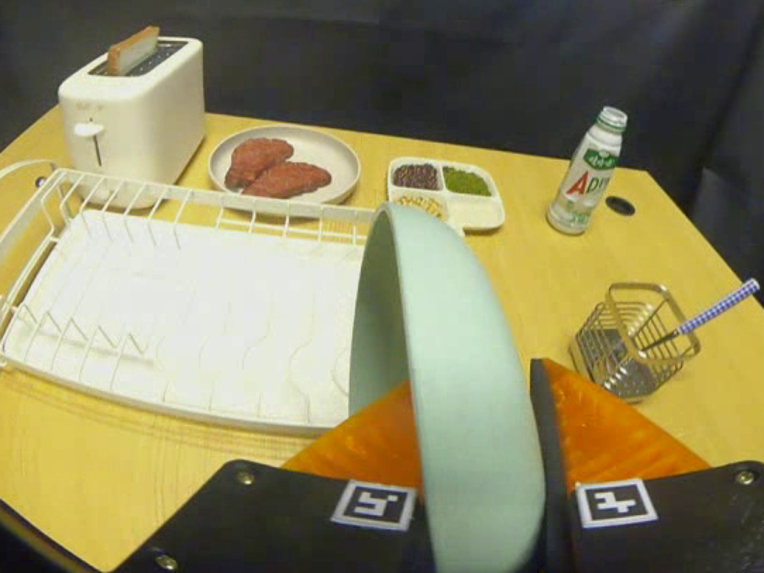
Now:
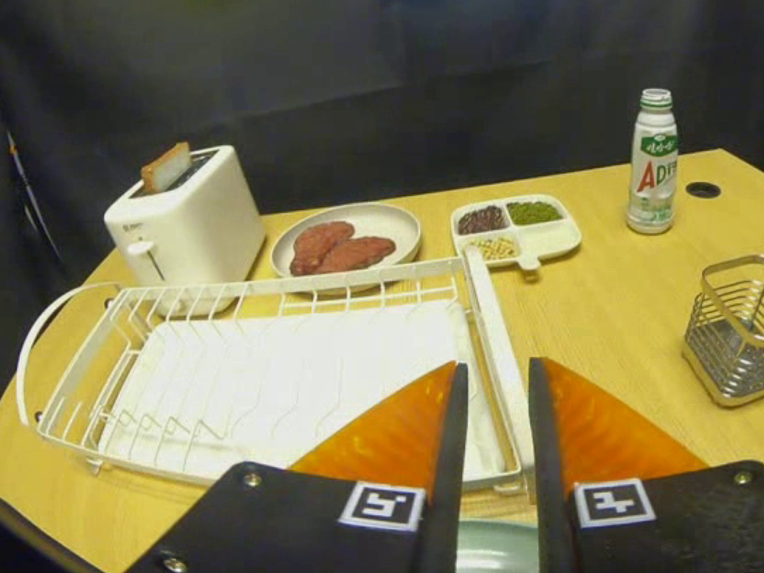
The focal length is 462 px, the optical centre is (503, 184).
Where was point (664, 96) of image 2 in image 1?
[621, 119]
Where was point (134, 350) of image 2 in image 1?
[54, 237]
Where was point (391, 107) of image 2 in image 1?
[356, 46]
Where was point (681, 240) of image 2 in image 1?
[590, 246]
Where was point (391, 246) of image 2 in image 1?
[327, 178]
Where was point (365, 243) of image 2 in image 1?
[303, 169]
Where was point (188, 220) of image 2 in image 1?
[143, 111]
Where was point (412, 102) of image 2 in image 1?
[378, 46]
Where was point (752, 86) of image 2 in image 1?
[693, 121]
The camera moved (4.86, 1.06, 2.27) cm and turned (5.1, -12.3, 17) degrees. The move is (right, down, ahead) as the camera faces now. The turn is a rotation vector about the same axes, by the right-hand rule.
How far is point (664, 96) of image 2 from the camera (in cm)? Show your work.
Match in image 1: (621, 119)
Lens distortion: too large to triangulate
Estimated depth ≈ 53.7 cm
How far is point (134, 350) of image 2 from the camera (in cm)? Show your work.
Match in image 1: (54, 237)
Lens distortion: too large to triangulate
Estimated depth ≈ 36.9 cm
